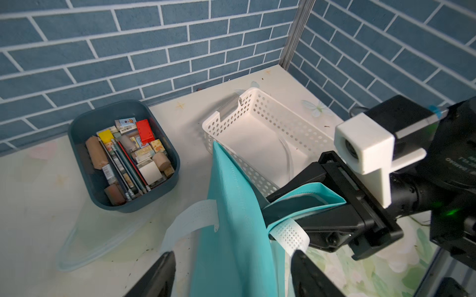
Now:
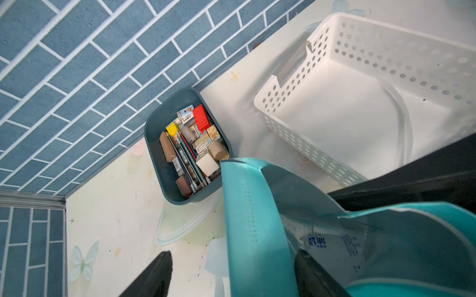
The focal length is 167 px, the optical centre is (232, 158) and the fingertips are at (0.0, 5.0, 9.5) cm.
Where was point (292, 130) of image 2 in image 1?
[234, 152]
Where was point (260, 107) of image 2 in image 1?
[207, 131]
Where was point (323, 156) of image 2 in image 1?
[256, 173]
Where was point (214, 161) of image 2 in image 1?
[158, 170]
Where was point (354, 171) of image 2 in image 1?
[274, 184]
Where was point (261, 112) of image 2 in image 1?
[205, 137]
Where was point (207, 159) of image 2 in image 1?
[151, 167]
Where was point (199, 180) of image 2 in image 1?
[138, 188]
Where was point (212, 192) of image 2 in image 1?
[151, 201]
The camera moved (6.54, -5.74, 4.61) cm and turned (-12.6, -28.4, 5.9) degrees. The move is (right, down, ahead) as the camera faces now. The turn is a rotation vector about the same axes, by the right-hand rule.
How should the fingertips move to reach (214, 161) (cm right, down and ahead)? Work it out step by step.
Match in image 1: (158, 170)
Lens distortion: small
Corrected for the turn = (158, 170) rotated by (12.6, 28.4, -5.9) degrees = (245, 136)
Shift in x = 245 - 214 = 31 px
Pixels from centre = 245 - 232 = 13 px
Depth = (focal length * move right - pixels from centre * move ahead) / shift = (167 * 6.54 - 13 * 4.61) / 31 = (1092.18 - 59.93) / 31 = 1032.25 / 31 = 33.3 cm
Right of the camera: about -3.7 cm
Down from the camera: about 0.5 cm
Offset = (right, down, depth) - fingertips = (-3.7, 0.5, 33.3) - (0.0, 5.0, 9.5) = (-3.7, -4.5, 23.8) cm
Would closing now pinch that exact spot? no
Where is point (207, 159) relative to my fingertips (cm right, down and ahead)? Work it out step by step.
Match in image 1: (151, 167)
Lens distortion: small
Corrected for the turn = (151, 167) rotated by (12.6, 28.4, -5.9) degrees = (239, 134)
Shift in x = 239 - 207 = 32 px
Pixels from centre = 239 - 232 = 7 px
Depth = (focal length * move right - pixels from centre * move ahead) / shift = (167 * 6.54 - 7 * 4.61) / 32 = (1092.18 - 32.27) / 32 = 1059.91 / 32 = 33.1 cm
Right of the camera: about -4.9 cm
Down from the camera: about 0.0 cm
Offset = (right, down, depth) - fingertips = (-4.9, 0.0, 33.1) - (0.0, 5.0, 9.5) = (-4.9, -5.0, 23.6) cm
Would closing now pinch that exact spot? no
